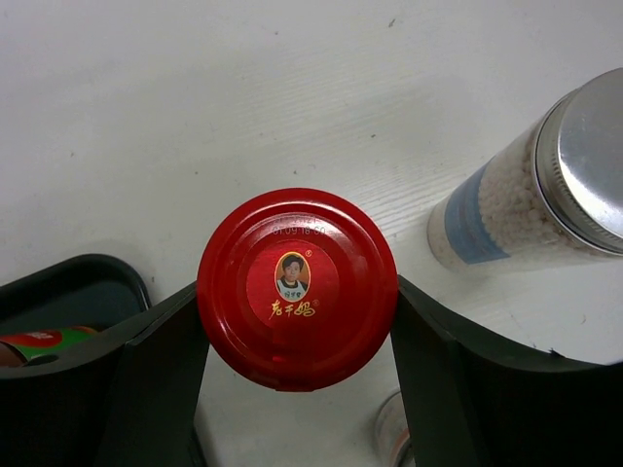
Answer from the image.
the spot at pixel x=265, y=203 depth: 11.9cm
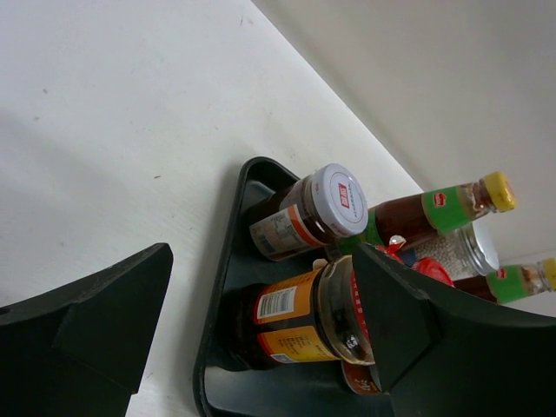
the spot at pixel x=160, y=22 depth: 33.5cm
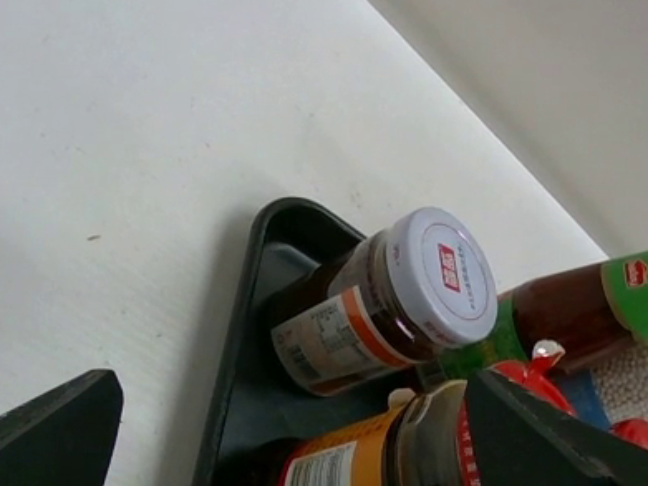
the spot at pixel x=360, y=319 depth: 27.1cm
